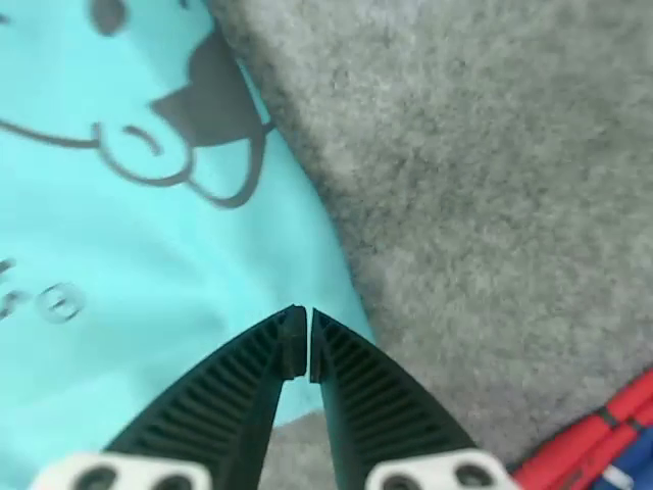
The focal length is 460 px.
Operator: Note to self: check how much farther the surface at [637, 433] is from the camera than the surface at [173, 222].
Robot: 2.5 cm
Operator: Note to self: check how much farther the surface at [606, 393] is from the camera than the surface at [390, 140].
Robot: 3.3 cm
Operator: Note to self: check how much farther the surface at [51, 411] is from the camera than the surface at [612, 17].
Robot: 3.1 cm
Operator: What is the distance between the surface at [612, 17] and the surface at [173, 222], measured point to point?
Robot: 13.5 cm
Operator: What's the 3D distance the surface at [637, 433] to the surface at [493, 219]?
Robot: 9.1 cm
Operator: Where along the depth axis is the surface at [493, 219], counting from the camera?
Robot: 14.5 cm
